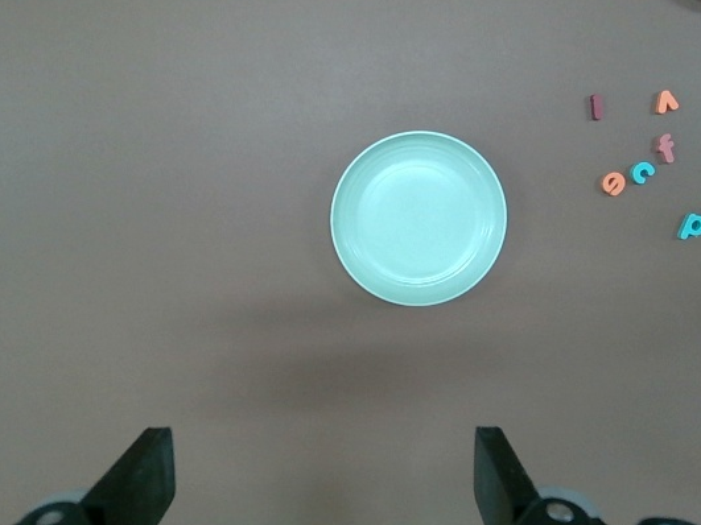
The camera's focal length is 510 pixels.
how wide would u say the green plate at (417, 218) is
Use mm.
198

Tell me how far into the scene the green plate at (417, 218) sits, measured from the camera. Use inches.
23.2

